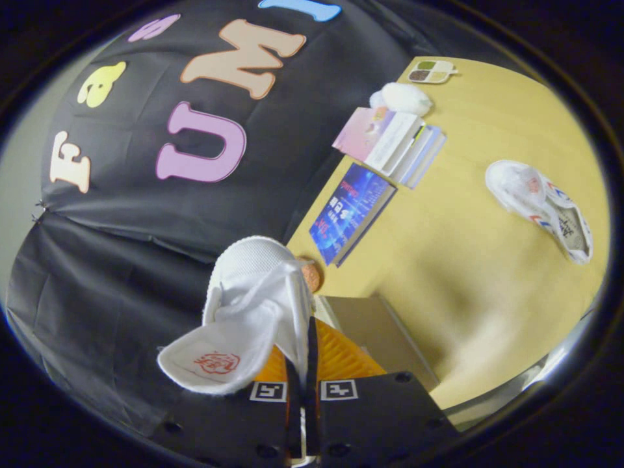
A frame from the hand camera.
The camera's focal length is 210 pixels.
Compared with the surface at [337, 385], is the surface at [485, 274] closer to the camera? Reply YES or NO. NO
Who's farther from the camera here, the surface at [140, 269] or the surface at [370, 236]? the surface at [140, 269]
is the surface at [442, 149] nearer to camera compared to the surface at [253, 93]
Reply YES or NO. YES
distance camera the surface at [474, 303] 9.5 inches
